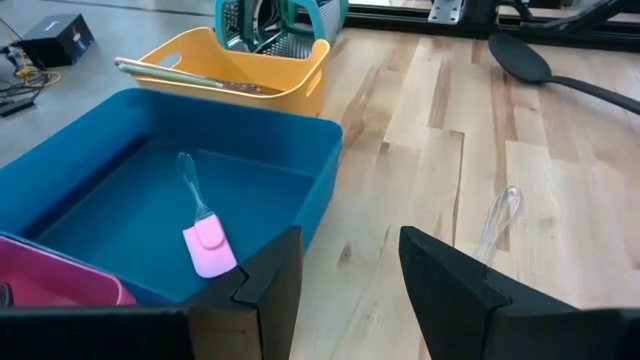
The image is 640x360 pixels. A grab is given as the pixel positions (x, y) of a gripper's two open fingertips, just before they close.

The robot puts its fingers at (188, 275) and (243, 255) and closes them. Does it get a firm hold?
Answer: Yes

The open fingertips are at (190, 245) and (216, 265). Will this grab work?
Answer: No

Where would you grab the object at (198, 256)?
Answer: [[177, 258], [238, 232]]

